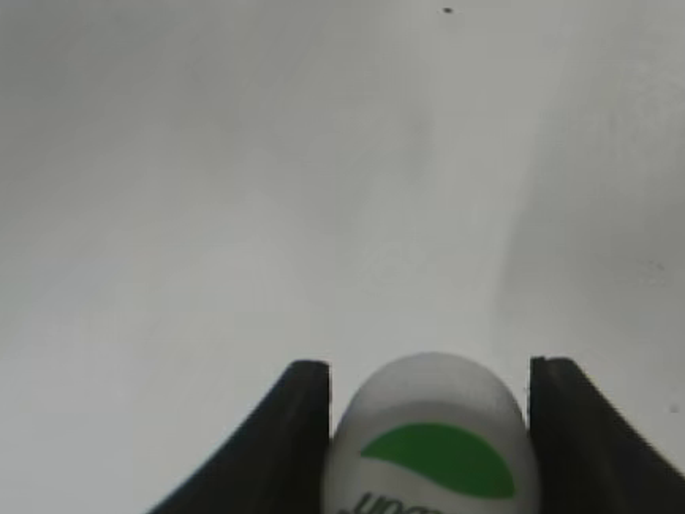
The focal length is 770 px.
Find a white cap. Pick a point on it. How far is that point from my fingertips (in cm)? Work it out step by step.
Where the fingertips would meet: at (432, 420), depth ≈ 12.1 cm
White cap: at (431, 486), depth ≈ 10.0 cm
Forward = object depth - fingertip depth = 10.0 - 12.1 = -2.1 cm
Right of the fingertips ≈ 0.0 cm
Down from the fingertips ≈ 0.4 cm
Distance = √(forward² + right² + down²) = √((-2.1)² + 0.0² + 0.4²) = 2.1 cm
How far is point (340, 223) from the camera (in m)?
0.18
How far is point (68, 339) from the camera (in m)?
0.18
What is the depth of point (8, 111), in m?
0.17
